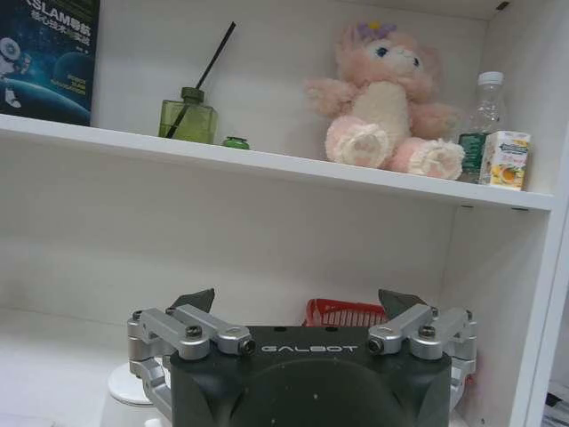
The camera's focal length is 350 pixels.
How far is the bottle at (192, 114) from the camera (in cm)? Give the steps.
Actual span: about 9.1 cm
Opposite edges: (162, 110), (216, 117)
Span in the image = sqrt((216 - 162)^2 + (117 - 110)^2) = 54 px
Depth = focal length * actual span / span in the image = 350 * 9.1 / 54 = 59.0 cm
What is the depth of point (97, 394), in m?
0.442
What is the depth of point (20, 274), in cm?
64.9
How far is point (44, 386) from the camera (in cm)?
44.3
